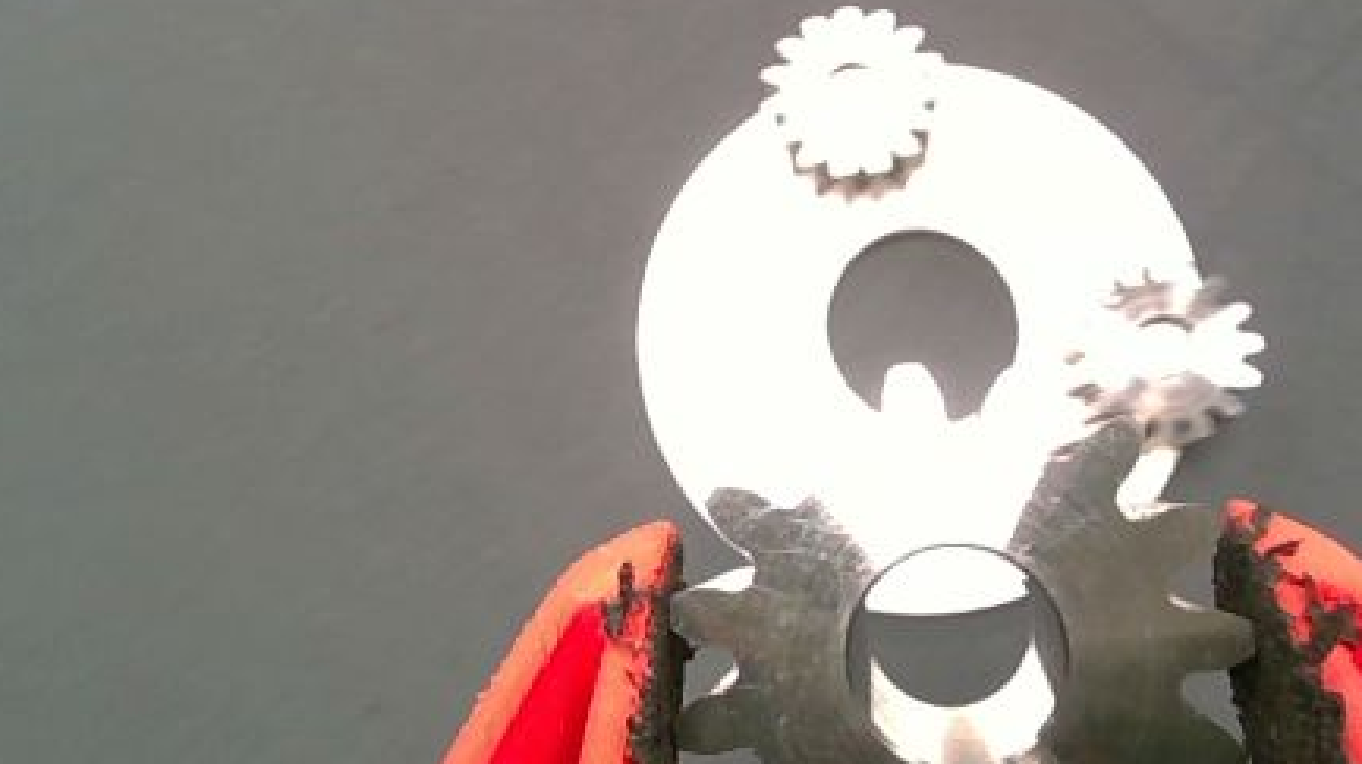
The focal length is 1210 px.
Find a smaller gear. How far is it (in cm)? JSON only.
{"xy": [850, 80], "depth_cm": 28.6}
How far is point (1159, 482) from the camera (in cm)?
29.1
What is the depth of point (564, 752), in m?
0.076
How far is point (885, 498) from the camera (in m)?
0.087
